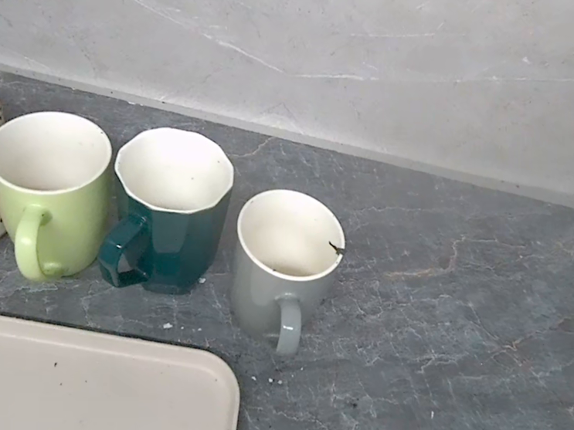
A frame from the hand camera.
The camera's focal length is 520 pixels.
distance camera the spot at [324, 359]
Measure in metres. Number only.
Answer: 0.439
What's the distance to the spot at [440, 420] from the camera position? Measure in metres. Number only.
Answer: 0.425
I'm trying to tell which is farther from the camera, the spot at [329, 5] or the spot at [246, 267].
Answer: spot at [329, 5]
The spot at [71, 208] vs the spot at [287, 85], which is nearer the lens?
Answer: spot at [71, 208]
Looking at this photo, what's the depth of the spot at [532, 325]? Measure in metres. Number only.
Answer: 0.518
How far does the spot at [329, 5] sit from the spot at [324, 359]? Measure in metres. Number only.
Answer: 0.336
